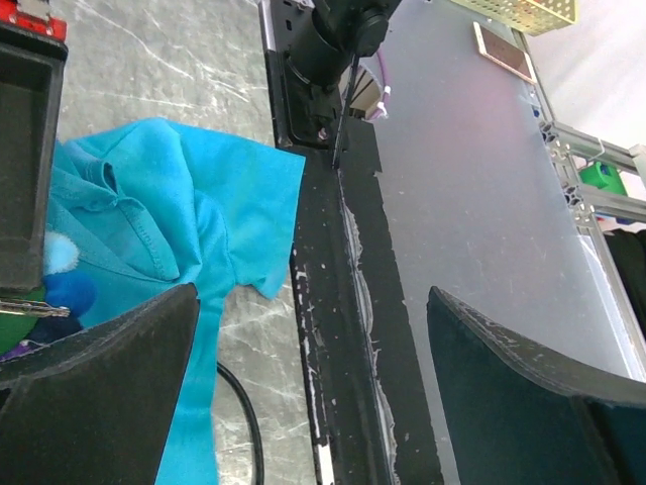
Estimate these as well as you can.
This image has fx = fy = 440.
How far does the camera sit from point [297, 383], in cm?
about 34.7 centimetres
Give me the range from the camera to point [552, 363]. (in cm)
about 8.3 centimetres
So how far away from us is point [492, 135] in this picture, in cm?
about 64.5 centimetres
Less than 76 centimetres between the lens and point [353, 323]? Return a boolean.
true
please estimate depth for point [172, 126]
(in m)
about 0.370 metres
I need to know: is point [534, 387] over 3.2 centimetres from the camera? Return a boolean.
true
